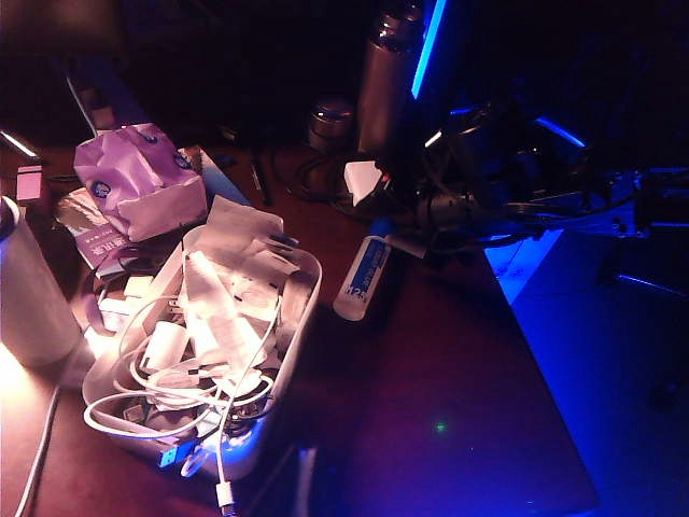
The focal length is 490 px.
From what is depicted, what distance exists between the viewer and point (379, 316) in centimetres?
58.6

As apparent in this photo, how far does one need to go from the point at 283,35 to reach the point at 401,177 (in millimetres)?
490

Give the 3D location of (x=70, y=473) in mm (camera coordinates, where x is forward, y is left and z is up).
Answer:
(434, 251, -189)

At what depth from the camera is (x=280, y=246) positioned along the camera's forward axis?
0.500m

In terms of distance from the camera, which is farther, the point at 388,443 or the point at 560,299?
the point at 560,299

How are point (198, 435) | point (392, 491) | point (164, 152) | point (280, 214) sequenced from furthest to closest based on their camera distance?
point (280, 214)
point (164, 152)
point (392, 491)
point (198, 435)

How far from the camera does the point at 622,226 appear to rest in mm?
355

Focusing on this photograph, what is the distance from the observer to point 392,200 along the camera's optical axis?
1.608 ft

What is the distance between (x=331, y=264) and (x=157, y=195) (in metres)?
0.219

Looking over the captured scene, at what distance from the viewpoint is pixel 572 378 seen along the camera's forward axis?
4.716 ft

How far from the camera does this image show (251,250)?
1.629ft

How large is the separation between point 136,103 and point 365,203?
0.371 metres

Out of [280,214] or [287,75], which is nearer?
[280,214]

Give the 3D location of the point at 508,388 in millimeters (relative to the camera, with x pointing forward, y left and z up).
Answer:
(550, -174, -144)

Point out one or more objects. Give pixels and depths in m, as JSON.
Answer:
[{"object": "glue", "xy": [365, 278], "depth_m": 0.598}, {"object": "tall metal flask", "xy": [387, 81], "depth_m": 0.666}]

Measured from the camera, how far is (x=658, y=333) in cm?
159.0

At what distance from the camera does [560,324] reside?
1.554m

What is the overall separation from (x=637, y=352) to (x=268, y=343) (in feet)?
4.783
